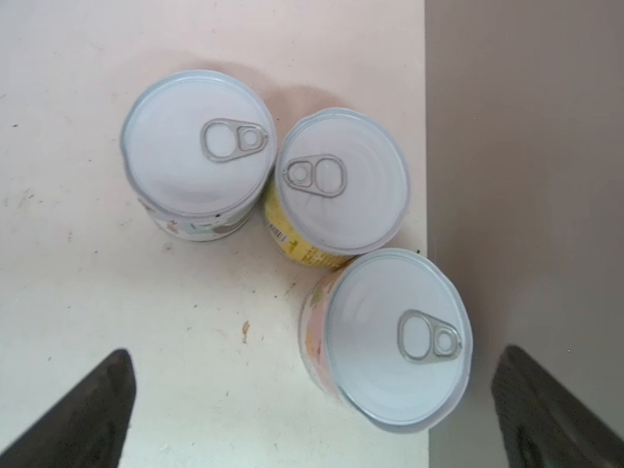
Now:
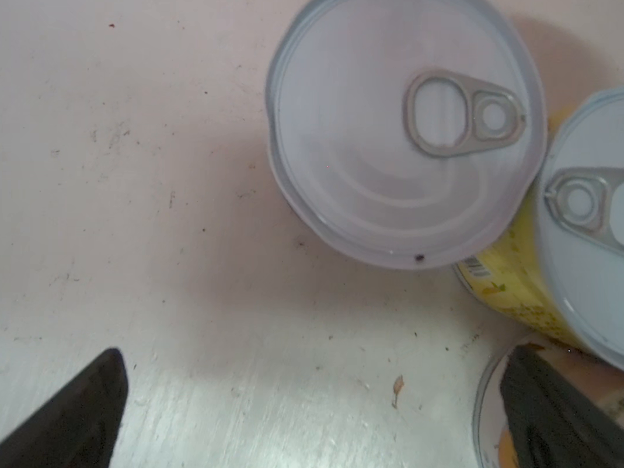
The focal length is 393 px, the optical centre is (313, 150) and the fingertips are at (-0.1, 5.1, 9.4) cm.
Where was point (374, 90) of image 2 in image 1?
[183, 134]
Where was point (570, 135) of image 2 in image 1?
[291, 142]
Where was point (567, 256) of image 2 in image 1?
[297, 201]
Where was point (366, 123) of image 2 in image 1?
[181, 152]
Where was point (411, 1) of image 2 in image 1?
[200, 86]
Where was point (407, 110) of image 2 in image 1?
[203, 141]
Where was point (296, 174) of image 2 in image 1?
[145, 186]
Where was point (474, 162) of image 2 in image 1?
[242, 162]
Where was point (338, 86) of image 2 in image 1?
[163, 134]
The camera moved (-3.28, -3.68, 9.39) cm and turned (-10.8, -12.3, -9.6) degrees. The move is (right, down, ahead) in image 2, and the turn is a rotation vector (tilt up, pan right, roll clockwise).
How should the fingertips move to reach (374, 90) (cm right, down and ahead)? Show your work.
Same point in image 1: (183, 134)
Lens distortion: small
Corrected for the turn = (183, 134) rotated by (10.8, 12.3, 9.6) degrees = (280, 46)
Parallax in x = 280 - 374 = -94 px
Pixels from centre = 280 - 313 = -33 px
Depth = (focal length × move right - pixels from centre × move ahead) / parallax = (393 × (-3.28) - (-33) × 9.39) / (-94) = (-1289.04 - (-309.87)) / (-94) = -979.17 / (-94) = 10.4 cm
Right of the camera = (x - centre x) × depth / focal length = (374 - 313) × 10.4 / 393 = 1.6 cm
Down from the camera = (y - centre y) × depth / focal length = (90 - 150) × 10.4 / 393 = -1.6 cm
Offset = (right, down, depth) - fingertips = (1.6, -1.6, 10.4) - (-0.1, 5.1, 9.4) = (1.7, -6.7, 1.0) cm
Between the fingers? no
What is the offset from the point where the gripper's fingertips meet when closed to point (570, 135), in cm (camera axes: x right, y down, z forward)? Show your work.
Same point in image 1: (291, 142)
Lens distortion: small
Corrected for the turn = (291, 142) rotated by (10.8, 12.3, 9.6) degrees = (384, 70)
Parallax in x = 384 - 570 = -186 px
Pixels from centre = 384 - 313 = 71 px
Depth = (focal length × move right - pixels from centre × move ahead) / parallax = (393 × (-3.28) - 71 × 9.39) / (-186) = (-1289.04 - 666.69) / (-186) = -1955.73 / (-186) = 10.5 cm
Right of the camera = (x - centre x) × depth / focal length = (570 - 313) × 10.5 / 393 = 6.9 cm
Down from the camera = (y - centre y) × depth / focal length = (135 - 150) × 10.5 / 393 = -0.4 cm
Offset = (right, down, depth) - fingertips = (6.9, -0.4, 10.5) - (-0.1, 5.1, 9.4) = (7.0, -5.5, 1.1) cm
Between the fingers? no
